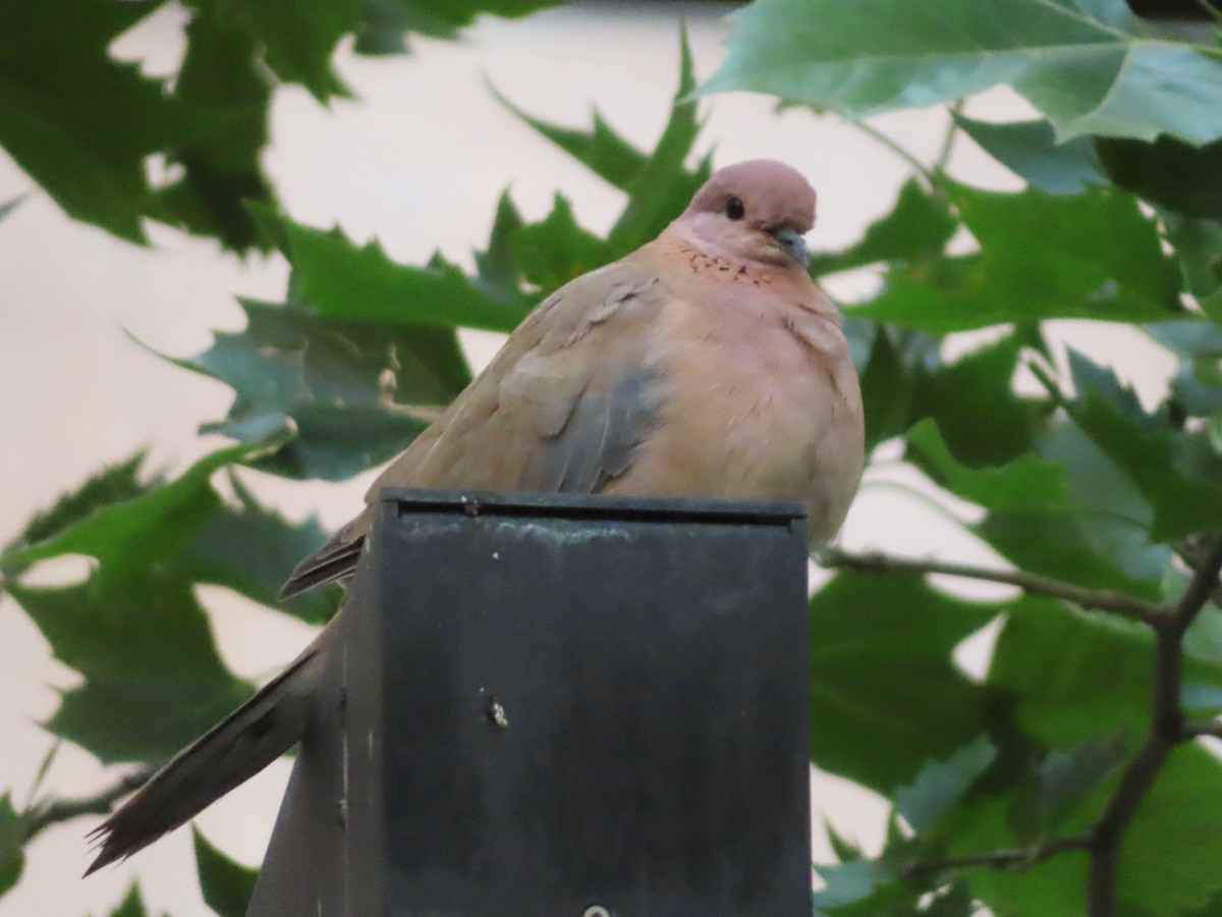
**What would you say the width of the brown bird is, in cm? Format: JSON**
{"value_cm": 9.3}

